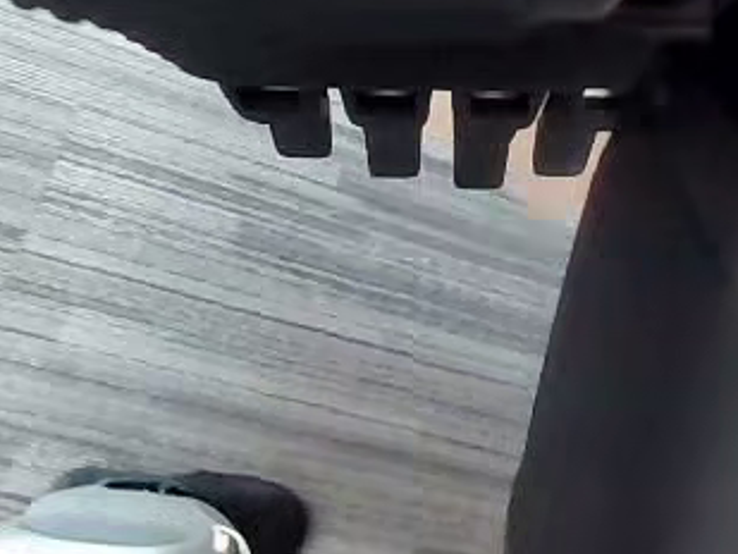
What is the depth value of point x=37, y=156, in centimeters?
60.8 centimeters
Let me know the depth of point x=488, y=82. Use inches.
2.7 inches
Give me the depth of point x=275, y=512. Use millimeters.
585 millimeters
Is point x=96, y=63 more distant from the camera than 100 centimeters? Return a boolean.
false
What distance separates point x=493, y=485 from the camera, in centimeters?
62.8 centimeters
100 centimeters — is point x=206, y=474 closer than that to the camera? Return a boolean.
true
